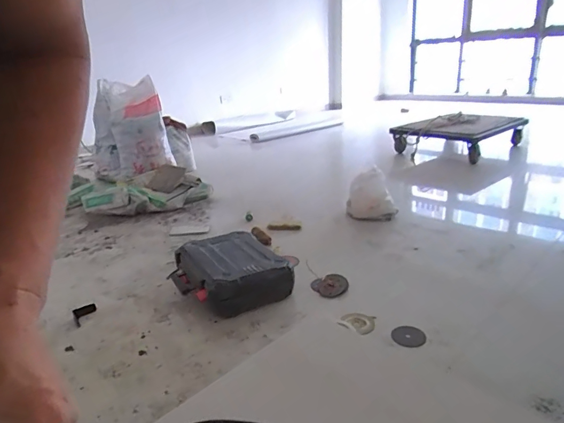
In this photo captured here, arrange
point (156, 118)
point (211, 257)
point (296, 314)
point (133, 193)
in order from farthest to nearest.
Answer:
point (156, 118), point (133, 193), point (211, 257), point (296, 314)

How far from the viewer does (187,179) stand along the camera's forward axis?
2476 mm

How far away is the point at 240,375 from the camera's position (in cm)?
113.5

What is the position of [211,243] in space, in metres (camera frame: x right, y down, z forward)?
(-0.268, 0.121, 1.623)

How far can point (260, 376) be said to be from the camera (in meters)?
1.146

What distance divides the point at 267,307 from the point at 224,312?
0.460ft

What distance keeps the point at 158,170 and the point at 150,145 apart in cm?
20.6

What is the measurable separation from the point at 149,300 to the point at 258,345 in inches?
19.47

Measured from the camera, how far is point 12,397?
22.9 centimetres

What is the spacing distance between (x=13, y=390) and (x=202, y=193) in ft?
7.336

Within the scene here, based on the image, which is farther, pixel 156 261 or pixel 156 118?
pixel 156 118

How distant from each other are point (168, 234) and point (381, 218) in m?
1.031

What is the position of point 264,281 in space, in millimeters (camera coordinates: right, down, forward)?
(-58, 228, 1377)

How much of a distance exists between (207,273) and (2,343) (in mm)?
1153

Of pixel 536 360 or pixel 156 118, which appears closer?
pixel 536 360

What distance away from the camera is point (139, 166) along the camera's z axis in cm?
261.3

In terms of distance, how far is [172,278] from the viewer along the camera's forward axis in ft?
5.130

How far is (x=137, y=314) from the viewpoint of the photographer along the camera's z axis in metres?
1.417

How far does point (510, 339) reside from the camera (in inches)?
60.38

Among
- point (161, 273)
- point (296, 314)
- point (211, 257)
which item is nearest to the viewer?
point (296, 314)

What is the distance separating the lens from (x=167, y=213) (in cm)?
222.6

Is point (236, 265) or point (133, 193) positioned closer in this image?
point (236, 265)

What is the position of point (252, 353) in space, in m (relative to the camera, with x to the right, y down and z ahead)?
(-0.084, 0.402, 1.198)
